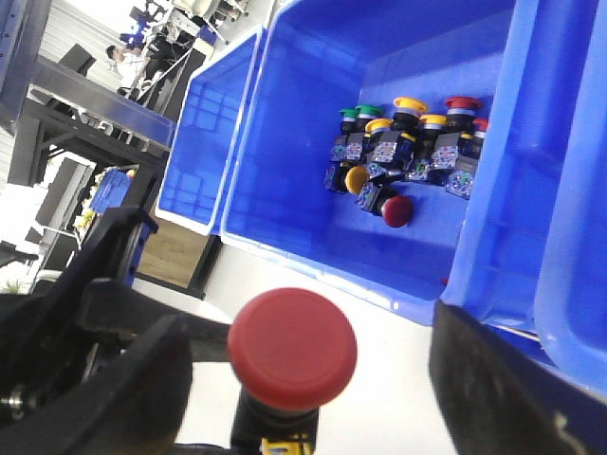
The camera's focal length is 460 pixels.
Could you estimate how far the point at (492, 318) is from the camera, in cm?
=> 27.8 cm
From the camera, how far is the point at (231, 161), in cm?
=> 63.7 cm
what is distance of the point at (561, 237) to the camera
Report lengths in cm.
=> 21.4 cm
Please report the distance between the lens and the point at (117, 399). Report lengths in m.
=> 0.078 m
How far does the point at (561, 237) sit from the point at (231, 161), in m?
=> 0.485 m
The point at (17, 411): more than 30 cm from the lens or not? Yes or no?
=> No
